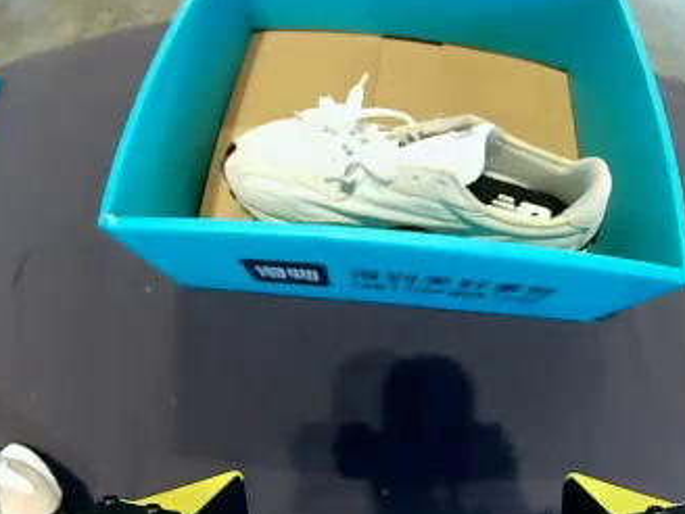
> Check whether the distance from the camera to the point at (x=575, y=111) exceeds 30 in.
Nope
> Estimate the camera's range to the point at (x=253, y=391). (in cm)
About 33.8 cm
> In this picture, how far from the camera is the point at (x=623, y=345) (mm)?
About 335 mm
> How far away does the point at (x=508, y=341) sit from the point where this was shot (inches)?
About 13.5 in
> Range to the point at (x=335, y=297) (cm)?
About 35.3 cm
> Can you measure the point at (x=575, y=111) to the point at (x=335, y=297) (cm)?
About 31.7 cm
